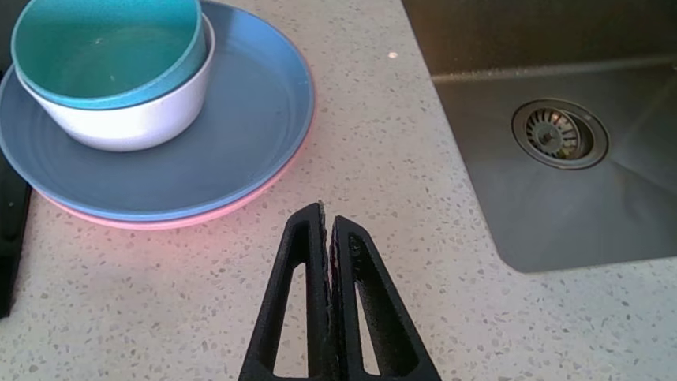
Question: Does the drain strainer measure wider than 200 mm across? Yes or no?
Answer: No.

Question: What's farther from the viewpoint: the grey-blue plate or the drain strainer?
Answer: The drain strainer is further.

